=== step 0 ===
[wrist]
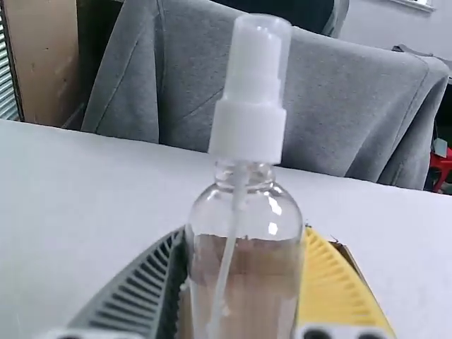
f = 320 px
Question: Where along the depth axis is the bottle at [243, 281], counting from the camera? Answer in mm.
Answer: 99mm

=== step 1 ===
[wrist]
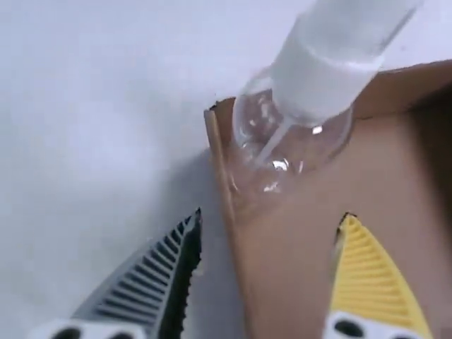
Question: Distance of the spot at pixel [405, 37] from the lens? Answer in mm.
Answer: 198mm

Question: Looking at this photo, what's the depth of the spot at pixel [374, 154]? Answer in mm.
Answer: 180mm

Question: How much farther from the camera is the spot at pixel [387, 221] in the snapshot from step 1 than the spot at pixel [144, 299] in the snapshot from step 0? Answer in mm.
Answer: 86mm

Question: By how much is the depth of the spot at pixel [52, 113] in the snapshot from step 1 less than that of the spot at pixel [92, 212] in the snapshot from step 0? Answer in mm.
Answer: 112mm

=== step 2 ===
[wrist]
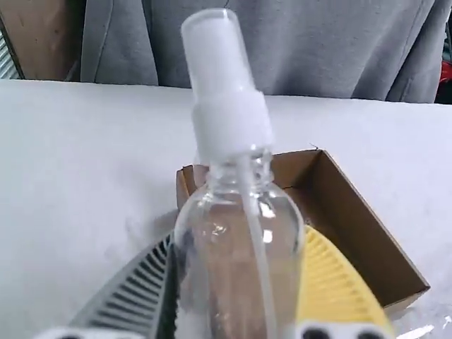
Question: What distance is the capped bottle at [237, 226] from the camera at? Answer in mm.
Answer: 84mm

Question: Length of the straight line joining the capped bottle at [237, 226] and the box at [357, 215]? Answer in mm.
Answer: 229mm

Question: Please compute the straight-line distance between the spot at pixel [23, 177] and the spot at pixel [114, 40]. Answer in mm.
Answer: 229mm

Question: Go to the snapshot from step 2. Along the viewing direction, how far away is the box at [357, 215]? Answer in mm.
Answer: 281mm

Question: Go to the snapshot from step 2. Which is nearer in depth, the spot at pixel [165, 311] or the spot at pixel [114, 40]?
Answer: The spot at pixel [165, 311]

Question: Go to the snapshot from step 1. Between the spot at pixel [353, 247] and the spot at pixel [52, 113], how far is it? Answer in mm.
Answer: 165mm

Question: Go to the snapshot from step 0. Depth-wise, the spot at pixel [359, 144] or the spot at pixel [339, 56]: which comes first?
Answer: The spot at pixel [339, 56]

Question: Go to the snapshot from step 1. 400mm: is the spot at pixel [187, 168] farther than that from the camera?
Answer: No

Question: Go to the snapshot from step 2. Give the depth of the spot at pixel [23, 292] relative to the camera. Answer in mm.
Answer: 246mm

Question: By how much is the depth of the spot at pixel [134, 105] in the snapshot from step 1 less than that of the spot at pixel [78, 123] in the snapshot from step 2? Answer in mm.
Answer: 185mm

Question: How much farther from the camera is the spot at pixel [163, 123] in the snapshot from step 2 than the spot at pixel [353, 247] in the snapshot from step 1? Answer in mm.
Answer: 285mm

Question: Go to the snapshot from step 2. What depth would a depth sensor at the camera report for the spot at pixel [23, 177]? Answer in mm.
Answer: 311mm

